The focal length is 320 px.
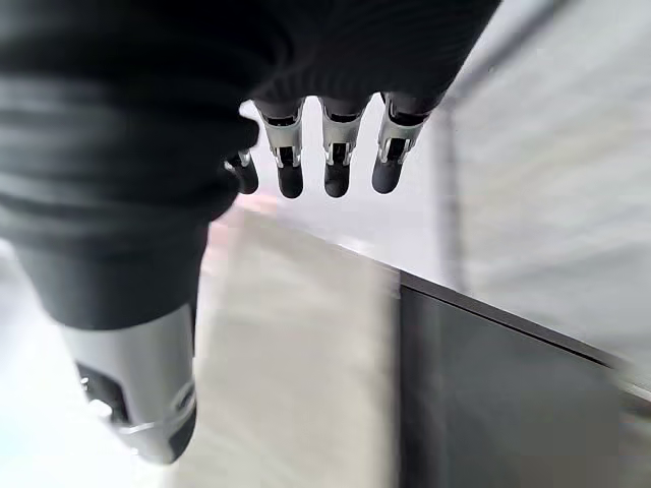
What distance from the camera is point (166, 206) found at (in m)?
0.061

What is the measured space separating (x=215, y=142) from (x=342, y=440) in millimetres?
269

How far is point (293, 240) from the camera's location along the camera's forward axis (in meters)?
0.306

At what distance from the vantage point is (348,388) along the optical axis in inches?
11.06

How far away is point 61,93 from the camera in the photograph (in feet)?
0.150

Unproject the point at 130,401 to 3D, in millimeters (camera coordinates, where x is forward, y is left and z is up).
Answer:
(80, 44, -35)

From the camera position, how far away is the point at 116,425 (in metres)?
0.089

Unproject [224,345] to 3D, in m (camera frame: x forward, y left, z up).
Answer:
(0.255, 0.067, -0.068)

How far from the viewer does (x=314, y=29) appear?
6.9 centimetres

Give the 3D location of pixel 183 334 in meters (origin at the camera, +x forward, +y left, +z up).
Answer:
(0.081, 0.031, -0.019)

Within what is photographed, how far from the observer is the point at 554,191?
875 mm

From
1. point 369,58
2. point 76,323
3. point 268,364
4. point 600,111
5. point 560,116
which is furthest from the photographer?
point 560,116

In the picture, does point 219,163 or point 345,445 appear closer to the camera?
point 219,163

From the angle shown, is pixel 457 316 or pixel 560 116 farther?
pixel 560 116

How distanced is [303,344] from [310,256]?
82 millimetres

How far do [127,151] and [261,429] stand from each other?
243 mm

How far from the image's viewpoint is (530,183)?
0.955 m

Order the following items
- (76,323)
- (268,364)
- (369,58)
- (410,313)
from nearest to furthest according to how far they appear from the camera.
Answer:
(76,323) < (369,58) < (268,364) < (410,313)

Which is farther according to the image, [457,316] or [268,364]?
[457,316]

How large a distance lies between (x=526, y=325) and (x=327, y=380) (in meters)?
0.280

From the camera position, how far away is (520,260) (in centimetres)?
89.9

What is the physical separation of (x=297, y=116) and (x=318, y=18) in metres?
0.099

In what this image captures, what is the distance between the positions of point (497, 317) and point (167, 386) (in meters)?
0.391
